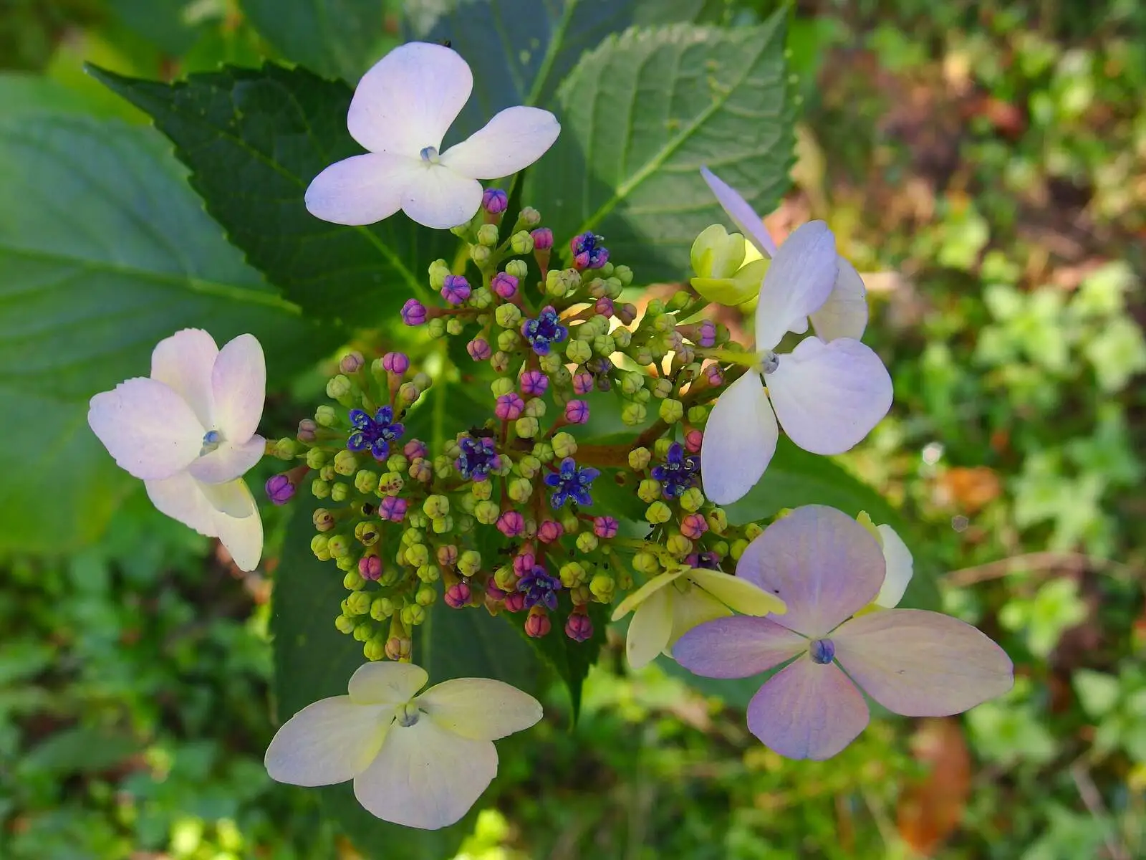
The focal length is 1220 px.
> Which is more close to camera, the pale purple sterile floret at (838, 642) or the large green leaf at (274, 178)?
The pale purple sterile floret
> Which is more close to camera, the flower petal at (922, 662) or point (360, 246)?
The flower petal at (922, 662)
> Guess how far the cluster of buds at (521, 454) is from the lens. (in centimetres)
Approx. 13.3 cm
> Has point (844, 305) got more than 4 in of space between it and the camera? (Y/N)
Y
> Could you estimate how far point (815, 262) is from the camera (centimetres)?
Approx. 12.6 cm
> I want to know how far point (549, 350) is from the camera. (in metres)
Approx. 0.131 m
